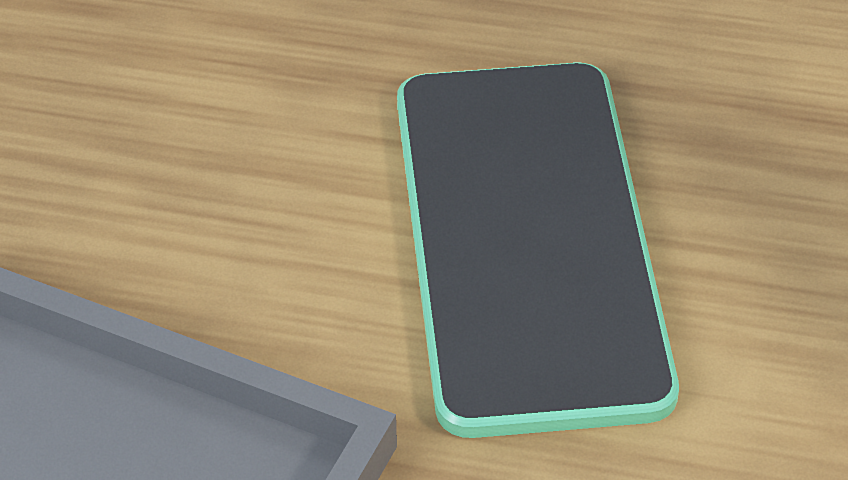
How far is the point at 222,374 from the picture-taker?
541mm

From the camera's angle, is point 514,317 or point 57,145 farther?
point 57,145

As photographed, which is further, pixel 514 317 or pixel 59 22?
pixel 59 22

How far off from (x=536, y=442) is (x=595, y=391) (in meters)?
0.022

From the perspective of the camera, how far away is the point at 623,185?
0.597 m

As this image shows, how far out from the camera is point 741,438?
21.39 inches

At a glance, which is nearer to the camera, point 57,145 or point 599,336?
point 599,336

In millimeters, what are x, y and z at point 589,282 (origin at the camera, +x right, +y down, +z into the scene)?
(48, 12, 571)

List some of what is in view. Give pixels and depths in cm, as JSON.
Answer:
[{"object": "phone", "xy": [531, 253], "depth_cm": 57.9}]

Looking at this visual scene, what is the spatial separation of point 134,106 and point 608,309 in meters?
0.175

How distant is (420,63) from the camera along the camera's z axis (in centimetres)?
64.6

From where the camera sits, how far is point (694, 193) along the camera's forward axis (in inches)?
23.84

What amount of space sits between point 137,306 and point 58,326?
0.026 meters

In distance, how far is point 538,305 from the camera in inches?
22.26

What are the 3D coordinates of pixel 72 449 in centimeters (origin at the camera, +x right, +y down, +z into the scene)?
(-9.7, 5.8, 53.9)

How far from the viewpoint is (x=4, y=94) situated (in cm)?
63.8

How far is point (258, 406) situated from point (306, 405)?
0.018 m

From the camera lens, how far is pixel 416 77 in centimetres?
62.9
